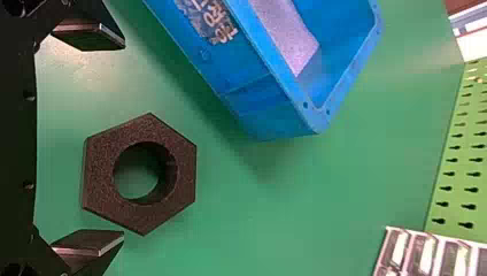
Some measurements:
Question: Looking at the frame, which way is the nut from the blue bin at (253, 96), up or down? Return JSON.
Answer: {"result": "down"}

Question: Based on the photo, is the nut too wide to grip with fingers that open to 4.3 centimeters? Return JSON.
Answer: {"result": true}

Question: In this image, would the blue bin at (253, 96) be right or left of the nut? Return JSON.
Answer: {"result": "right"}

